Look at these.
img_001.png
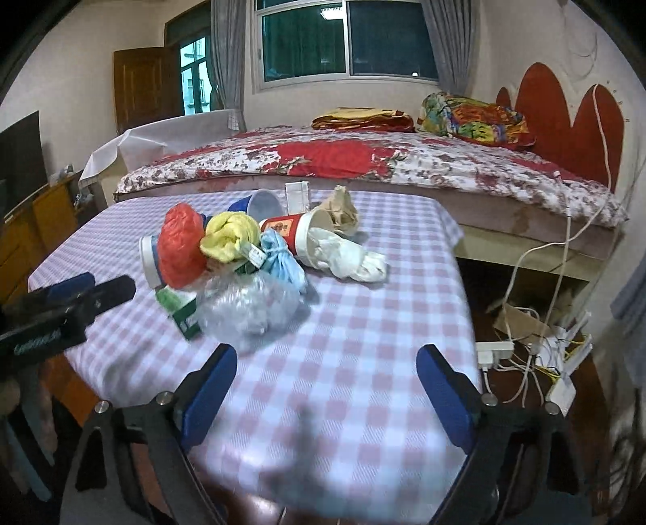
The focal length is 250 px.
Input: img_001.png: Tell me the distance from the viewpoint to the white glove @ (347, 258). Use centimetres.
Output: 26.1
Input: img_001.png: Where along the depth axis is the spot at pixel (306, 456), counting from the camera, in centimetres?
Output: 13.2
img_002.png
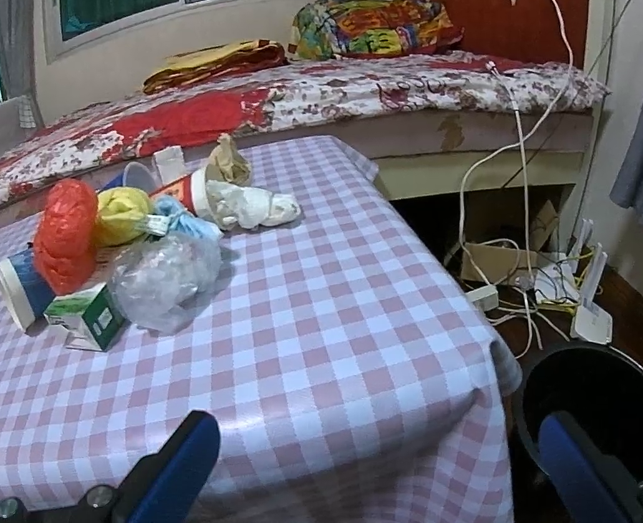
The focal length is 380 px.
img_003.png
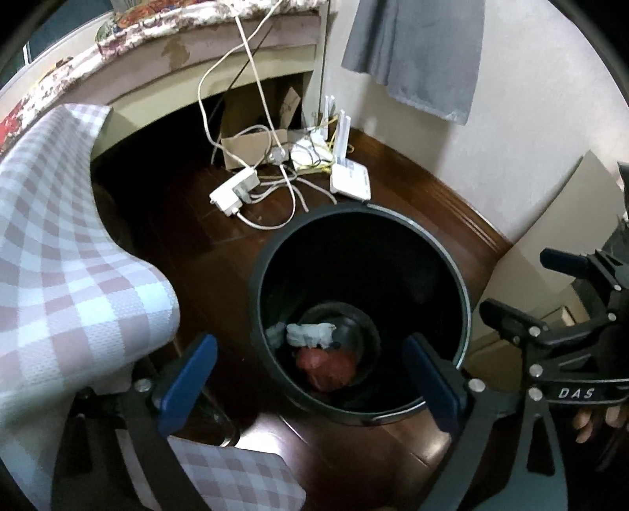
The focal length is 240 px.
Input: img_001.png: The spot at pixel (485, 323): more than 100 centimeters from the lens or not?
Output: nope
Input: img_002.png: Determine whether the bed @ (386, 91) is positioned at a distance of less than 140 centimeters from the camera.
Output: yep
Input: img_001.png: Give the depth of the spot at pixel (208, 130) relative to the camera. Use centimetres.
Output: 135.8
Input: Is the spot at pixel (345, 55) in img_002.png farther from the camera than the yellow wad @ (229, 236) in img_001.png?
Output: yep
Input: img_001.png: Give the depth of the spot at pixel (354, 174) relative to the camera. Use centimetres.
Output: 53.1
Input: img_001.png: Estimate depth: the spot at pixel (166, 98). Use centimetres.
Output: 180.3
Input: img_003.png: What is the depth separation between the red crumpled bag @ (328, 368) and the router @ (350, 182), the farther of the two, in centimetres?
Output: 23.7
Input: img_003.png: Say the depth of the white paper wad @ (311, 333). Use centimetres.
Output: 40.4
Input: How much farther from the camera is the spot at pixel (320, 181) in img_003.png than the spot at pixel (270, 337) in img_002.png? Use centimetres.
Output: 41.1
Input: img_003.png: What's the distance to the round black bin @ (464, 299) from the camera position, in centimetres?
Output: 22.8
